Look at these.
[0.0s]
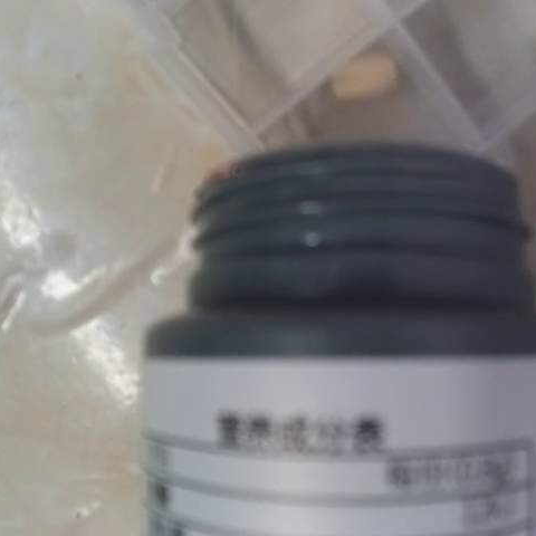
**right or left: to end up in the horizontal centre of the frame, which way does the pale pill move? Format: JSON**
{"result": "left"}

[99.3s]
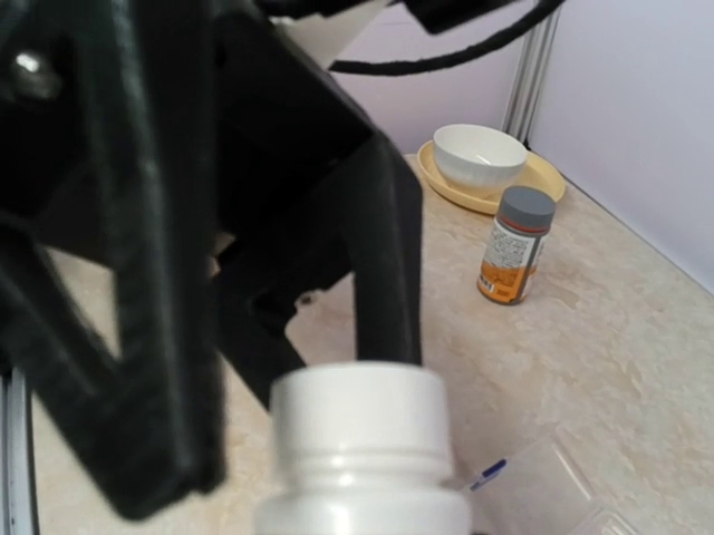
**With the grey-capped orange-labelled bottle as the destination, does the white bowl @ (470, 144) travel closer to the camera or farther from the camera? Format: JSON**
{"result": "closer"}

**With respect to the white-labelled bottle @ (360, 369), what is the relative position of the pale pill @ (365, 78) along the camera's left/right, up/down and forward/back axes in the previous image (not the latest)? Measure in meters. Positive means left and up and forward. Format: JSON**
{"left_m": -0.002, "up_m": 0.043, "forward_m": 0.060}

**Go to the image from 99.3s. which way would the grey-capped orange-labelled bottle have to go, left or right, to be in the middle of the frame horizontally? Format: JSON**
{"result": "left"}

